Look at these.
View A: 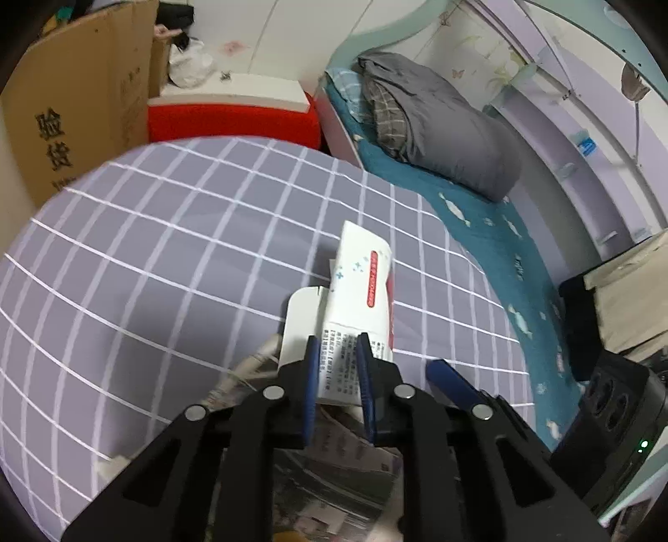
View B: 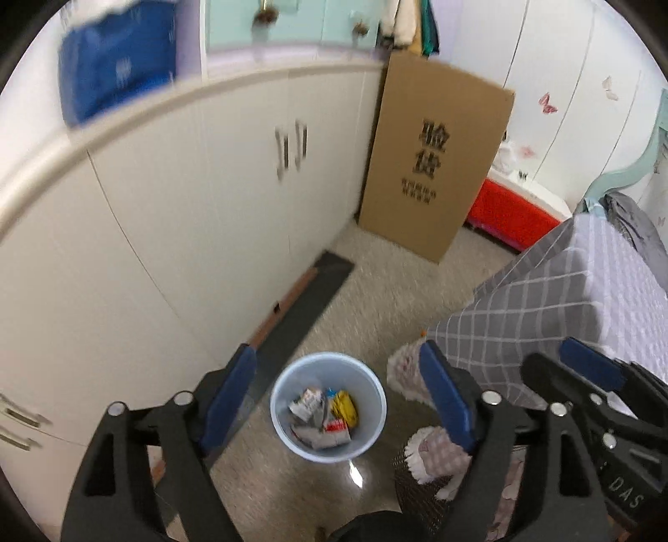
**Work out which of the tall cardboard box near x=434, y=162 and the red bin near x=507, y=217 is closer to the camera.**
The tall cardboard box

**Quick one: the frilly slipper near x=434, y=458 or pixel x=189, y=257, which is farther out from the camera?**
Pixel x=189, y=257

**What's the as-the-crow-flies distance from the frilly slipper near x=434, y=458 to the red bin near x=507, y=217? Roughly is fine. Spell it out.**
One hundred thirty-three centimetres

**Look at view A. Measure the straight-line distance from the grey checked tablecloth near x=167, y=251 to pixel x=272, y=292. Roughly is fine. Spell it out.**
Eight centimetres

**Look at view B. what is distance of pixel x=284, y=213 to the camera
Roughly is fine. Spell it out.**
Sixty-seven centimetres

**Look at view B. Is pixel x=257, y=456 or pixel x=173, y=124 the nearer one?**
Pixel x=173, y=124

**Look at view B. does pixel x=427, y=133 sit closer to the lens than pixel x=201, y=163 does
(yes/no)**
No

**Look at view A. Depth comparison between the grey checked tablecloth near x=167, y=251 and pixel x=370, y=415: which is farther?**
The grey checked tablecloth near x=167, y=251

